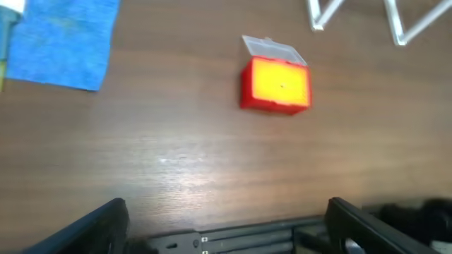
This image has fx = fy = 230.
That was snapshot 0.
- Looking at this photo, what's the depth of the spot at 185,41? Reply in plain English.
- I'd say 44.9 cm.
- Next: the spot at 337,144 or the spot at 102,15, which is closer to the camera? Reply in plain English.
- That would be the spot at 102,15.
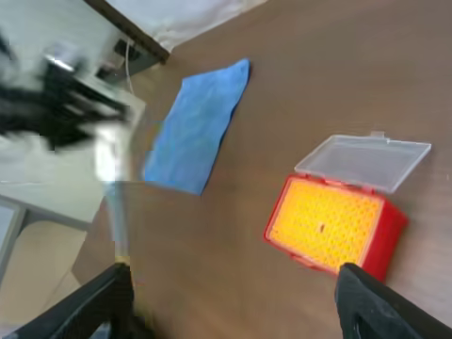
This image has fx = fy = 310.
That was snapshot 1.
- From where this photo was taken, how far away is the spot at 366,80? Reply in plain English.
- 40.9 cm.
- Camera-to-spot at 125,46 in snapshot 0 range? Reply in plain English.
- Estimated at 40.8 cm.
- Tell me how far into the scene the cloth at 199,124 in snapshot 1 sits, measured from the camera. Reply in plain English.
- 69.9 cm or so.
